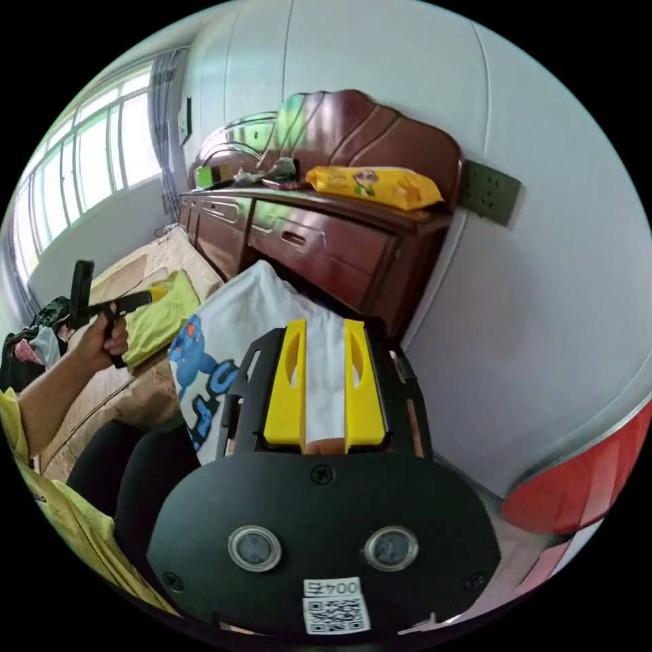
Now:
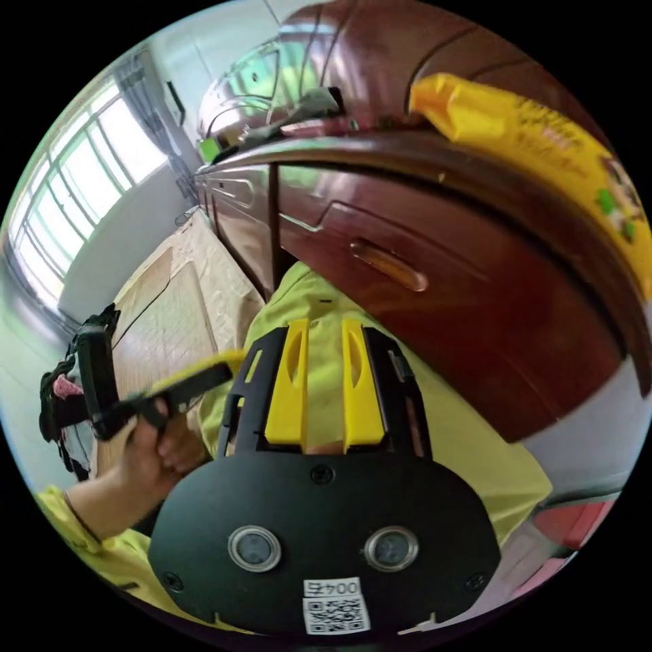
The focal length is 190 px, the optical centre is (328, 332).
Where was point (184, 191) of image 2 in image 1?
[166, 208]
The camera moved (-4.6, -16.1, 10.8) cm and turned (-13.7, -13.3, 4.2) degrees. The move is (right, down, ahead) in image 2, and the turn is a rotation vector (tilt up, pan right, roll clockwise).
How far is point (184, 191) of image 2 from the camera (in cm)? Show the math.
In image 1: (166, 208)
Lens distortion: too large to triangulate
Depth ≈ 149.0 cm
